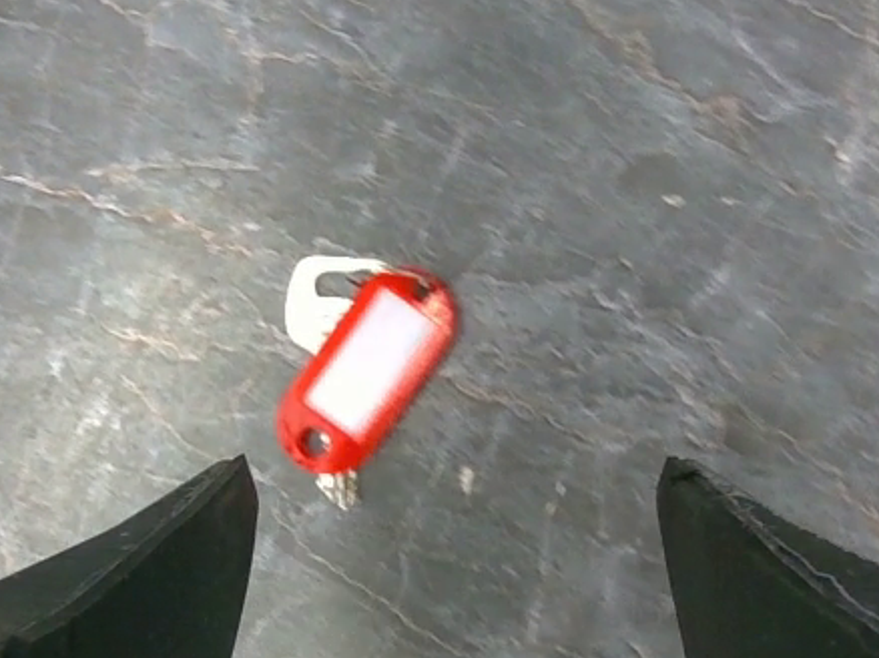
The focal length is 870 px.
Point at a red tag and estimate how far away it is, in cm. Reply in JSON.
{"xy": [348, 398], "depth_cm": 18.3}
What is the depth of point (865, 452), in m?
0.189
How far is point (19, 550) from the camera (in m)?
0.188
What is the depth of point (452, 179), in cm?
18.6
